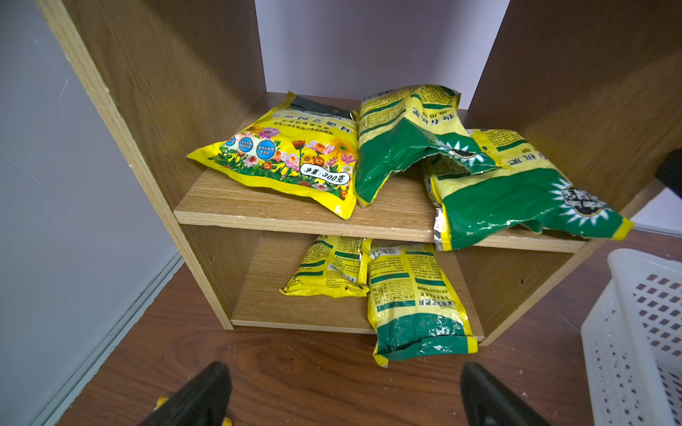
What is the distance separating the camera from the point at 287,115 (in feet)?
0.744

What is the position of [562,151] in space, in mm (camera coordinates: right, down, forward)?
(178, -55, 192)

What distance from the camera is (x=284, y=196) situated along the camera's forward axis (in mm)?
187

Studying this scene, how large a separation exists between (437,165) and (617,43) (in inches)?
5.09

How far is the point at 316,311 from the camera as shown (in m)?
0.290

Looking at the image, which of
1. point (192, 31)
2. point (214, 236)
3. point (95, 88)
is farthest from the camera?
point (214, 236)

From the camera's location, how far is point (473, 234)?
0.514 feet

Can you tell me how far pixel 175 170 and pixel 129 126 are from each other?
0.040 meters

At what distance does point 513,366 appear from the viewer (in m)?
0.279

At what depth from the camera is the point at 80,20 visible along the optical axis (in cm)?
10.5

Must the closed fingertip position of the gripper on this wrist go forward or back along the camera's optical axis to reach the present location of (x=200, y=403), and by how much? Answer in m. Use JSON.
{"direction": "back", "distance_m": 0.024}

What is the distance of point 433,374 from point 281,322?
0.181 metres

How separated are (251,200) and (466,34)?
1.421 ft

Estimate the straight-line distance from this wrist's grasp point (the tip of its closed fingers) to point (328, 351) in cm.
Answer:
20.2

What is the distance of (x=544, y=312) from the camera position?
33.0 cm

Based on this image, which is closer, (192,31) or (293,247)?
(192,31)

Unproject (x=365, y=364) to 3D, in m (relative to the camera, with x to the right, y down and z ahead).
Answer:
(0.028, 0.148, 0.270)

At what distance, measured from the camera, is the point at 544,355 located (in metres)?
0.290

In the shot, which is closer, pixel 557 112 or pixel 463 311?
pixel 557 112

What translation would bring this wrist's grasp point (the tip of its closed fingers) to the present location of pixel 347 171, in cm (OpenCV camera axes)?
(0.5, -8.7, 8.4)

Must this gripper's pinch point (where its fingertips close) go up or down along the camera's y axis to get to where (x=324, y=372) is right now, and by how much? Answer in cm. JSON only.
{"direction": "down", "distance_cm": 10.2}

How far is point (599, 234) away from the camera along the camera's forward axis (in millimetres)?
149

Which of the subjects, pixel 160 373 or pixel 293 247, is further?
pixel 293 247

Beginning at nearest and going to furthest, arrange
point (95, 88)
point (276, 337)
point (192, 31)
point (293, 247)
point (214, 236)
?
point (95, 88) → point (192, 31) → point (214, 236) → point (276, 337) → point (293, 247)

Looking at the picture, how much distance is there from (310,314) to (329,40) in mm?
418

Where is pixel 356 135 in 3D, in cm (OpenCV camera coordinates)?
(1.5, -7.6, 21.9)

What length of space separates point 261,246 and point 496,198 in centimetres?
30.1
